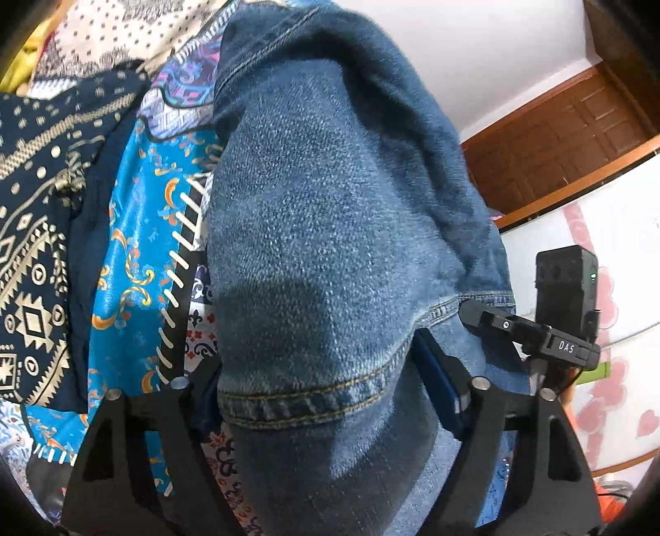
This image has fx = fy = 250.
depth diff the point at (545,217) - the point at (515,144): -0.45 m.
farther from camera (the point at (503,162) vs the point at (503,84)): The point at (503,162).
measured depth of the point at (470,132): 1.72 m.
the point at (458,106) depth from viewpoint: 1.43 m.
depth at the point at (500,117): 1.49 m.
